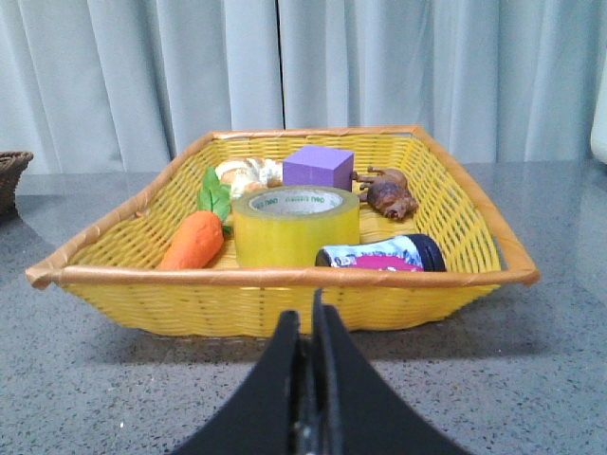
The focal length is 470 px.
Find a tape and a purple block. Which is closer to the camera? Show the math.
Tape: at (283, 223), depth ≈ 35.7 cm
Purple block: at (317, 165), depth ≈ 48.2 cm
Comparison: 35.7 < 48.2
Closer: tape
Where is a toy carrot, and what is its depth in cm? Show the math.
Pixel: (196, 242)
Edge pixels: (185, 218), (223, 238)
Span in the image = √((223 − 185)² + (238 − 218)²) = 43 px
Real span ≈ 3.8 cm
Distance = focal length × real span / span in the image = 470 × 3.8 / 43 = 41.5 cm
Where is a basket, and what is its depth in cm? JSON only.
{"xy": [155, 296], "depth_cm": 27.3}
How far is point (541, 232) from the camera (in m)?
0.459
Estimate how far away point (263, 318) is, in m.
0.284
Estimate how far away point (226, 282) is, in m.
0.258
